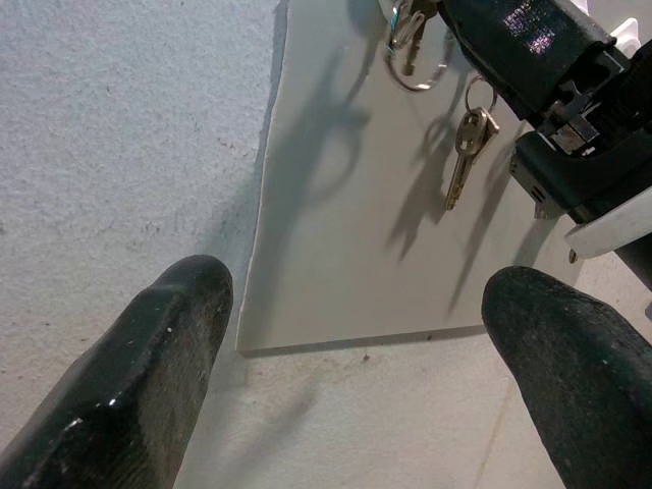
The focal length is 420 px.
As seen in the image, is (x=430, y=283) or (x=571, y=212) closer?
(x=571, y=212)

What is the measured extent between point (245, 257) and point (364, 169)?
0.076 m

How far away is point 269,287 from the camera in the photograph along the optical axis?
0.715ft

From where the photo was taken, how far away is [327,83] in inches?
7.49

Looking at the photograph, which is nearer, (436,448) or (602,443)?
(602,443)

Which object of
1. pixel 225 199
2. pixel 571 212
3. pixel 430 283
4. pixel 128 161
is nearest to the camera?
pixel 571 212

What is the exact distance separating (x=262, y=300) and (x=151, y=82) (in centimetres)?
11.5

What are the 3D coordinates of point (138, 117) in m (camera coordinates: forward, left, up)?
(0.162, 0.076, 0.049)

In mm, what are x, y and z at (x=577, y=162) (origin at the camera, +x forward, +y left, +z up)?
(135, -81, 26)

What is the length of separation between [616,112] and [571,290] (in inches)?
3.16

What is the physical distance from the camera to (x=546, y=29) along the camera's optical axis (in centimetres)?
12.8

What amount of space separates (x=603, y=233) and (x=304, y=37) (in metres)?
0.139

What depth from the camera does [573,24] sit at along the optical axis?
0.124 metres

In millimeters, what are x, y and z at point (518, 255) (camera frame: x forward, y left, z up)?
(310, -141, -10)

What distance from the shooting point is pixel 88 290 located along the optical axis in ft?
0.581

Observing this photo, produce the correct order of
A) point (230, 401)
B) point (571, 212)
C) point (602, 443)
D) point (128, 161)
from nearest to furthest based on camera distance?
point (602, 443) → point (571, 212) → point (128, 161) → point (230, 401)

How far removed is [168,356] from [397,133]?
0.595 feet

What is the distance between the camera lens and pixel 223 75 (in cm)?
17.1

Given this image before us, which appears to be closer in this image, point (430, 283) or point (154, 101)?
point (154, 101)

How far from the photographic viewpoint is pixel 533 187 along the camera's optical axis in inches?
6.09

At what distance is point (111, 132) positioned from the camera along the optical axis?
6.26 inches

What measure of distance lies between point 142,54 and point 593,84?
0.513ft

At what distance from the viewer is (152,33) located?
0.501ft
